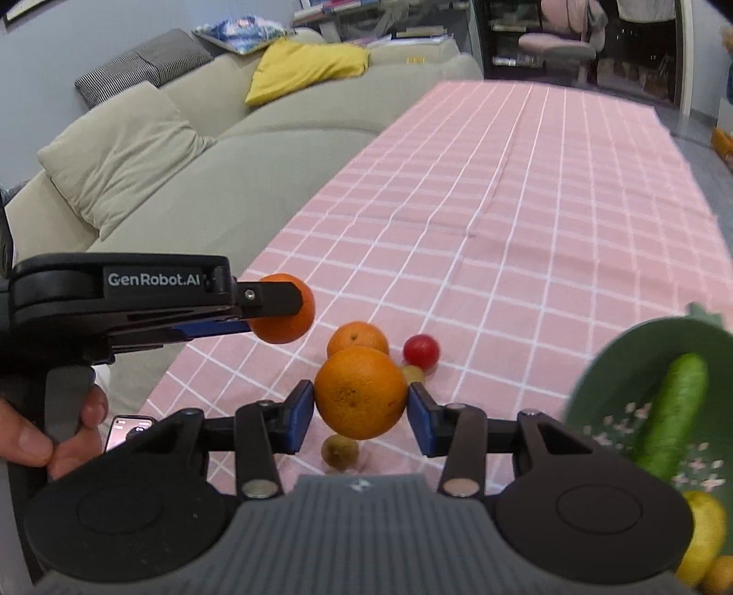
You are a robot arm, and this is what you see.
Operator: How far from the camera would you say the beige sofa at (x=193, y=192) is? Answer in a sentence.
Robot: The picture puts the beige sofa at (x=193, y=192) at a depth of 610 millimeters.
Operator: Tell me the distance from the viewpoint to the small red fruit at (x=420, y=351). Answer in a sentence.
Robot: The small red fruit at (x=420, y=351) sits 240 millimeters from the camera.
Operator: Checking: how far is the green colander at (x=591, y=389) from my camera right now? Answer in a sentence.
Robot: The estimated depth of the green colander at (x=591, y=389) from the camera is 148 millimeters.
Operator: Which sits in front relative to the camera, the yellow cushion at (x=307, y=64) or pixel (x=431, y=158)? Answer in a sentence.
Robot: The yellow cushion at (x=307, y=64) and pixel (x=431, y=158) differ in depth, and the closer of them is pixel (x=431, y=158).
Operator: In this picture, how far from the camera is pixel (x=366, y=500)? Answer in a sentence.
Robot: In camera coordinates, pixel (x=366, y=500) has a depth of 50 millimeters.
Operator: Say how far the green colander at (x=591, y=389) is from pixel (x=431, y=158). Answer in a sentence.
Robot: The Euclidean distance from the green colander at (x=591, y=389) to pixel (x=431, y=158) measures 422 millimeters.
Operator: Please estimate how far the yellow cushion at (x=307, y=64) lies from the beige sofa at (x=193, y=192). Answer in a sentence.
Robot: The distance from the yellow cushion at (x=307, y=64) to the beige sofa at (x=193, y=192) is 755 millimeters.
